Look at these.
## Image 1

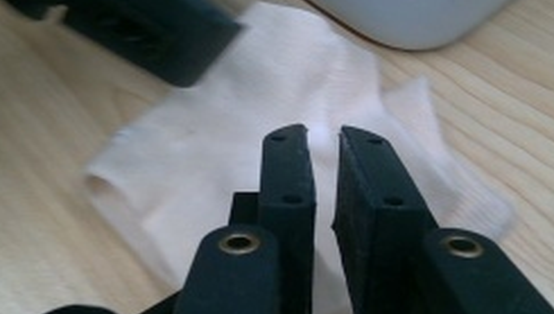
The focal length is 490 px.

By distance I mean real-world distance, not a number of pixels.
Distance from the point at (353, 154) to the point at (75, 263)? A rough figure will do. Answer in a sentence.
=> Measured in 3D, the distance from the point at (75, 263) to the point at (353, 154) is 10 cm.
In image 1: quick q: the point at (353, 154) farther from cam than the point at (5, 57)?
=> no
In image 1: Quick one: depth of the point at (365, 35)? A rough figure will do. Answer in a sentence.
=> Along the camera's viewing axis, the point at (365, 35) is 19 cm out.
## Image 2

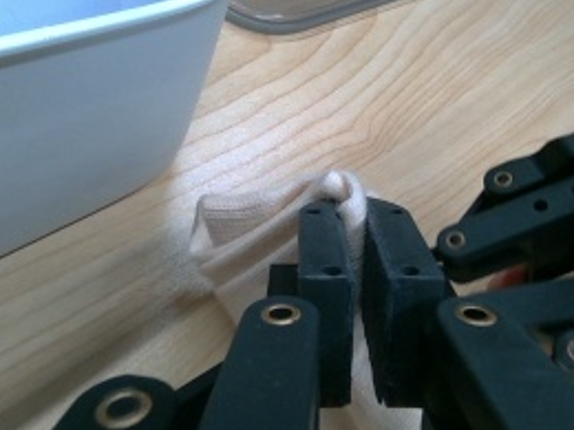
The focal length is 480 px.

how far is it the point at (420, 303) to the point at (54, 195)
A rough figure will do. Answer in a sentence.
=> The point at (420, 303) and the point at (54, 195) are 10 cm apart.
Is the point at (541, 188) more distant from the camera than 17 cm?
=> no
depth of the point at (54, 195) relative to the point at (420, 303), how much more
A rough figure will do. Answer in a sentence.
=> From the camera, the point at (54, 195) is more distant than the point at (420, 303) by 5 cm.
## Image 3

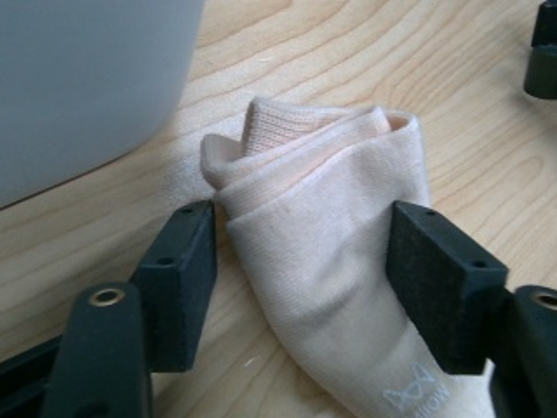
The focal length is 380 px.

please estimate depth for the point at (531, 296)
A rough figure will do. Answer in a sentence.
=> The range from the camera to the point at (531, 296) is 7 cm.
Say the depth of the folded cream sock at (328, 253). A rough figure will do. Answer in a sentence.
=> From the viewpoint of this photo, the folded cream sock at (328, 253) is 9 cm away.
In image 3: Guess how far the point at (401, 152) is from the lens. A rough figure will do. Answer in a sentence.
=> The point at (401, 152) is at a depth of 10 cm.
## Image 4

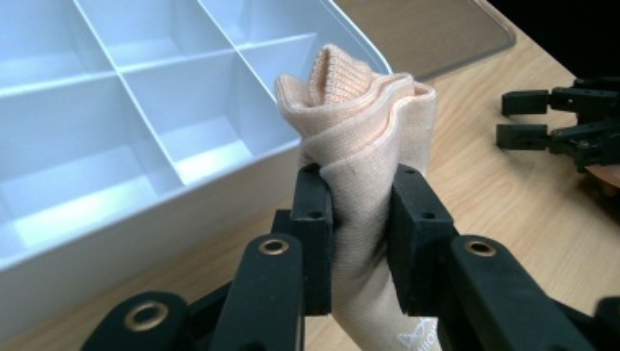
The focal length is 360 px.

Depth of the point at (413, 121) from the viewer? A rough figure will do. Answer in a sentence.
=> The distance from the camera to the point at (413, 121) comes out to 10 cm.
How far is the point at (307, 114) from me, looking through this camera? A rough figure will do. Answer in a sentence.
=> The distance from the camera to the point at (307, 114) is 8 cm.
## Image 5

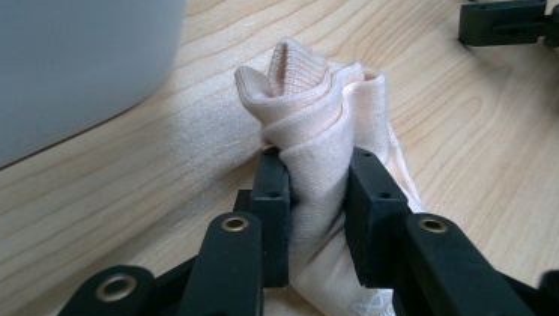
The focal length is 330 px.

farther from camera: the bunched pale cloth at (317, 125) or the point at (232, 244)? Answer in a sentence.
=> Between the point at (232, 244) and the bunched pale cloth at (317, 125), the one that lies farther from the camera is the bunched pale cloth at (317, 125).
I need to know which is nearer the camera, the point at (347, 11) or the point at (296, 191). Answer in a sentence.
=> Of the point at (347, 11) and the point at (296, 191), the lower depth value goes to the point at (296, 191).
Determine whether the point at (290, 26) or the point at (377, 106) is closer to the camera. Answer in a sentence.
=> Weighing the point at (290, 26) against the point at (377, 106) for camera distance, the nearer is the point at (377, 106).
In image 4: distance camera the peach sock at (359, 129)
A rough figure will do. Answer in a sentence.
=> The camera depth at the peach sock at (359, 129) is 8 cm.
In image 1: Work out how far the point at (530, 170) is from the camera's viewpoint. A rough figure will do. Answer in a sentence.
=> The estimated depth of the point at (530, 170) from the camera is 16 cm.
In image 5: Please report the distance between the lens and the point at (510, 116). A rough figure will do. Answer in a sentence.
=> The image puts the point at (510, 116) at a depth of 18 cm.
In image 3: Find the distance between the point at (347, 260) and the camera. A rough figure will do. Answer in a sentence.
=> Seen from the camera, the point at (347, 260) lies at a depth of 9 cm.
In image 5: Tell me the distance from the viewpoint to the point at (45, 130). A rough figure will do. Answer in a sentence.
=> The point at (45, 130) is at a depth of 9 cm.
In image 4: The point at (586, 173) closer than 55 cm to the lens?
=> yes
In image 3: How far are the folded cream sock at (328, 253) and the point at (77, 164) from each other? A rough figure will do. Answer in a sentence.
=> The actual distance between the folded cream sock at (328, 253) and the point at (77, 164) is close to 7 cm.
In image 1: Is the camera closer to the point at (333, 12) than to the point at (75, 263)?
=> no
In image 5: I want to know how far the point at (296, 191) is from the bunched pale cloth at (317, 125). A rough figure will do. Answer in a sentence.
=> In the real scene, the point at (296, 191) and the bunched pale cloth at (317, 125) are separated by 2 cm, point to point.
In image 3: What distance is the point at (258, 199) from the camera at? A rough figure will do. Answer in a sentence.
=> Looking through the camera, the point at (258, 199) is about 9 cm away.
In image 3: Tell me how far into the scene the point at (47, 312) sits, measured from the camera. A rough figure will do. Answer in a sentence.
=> The point at (47, 312) lies at roughly 9 cm from the camera.
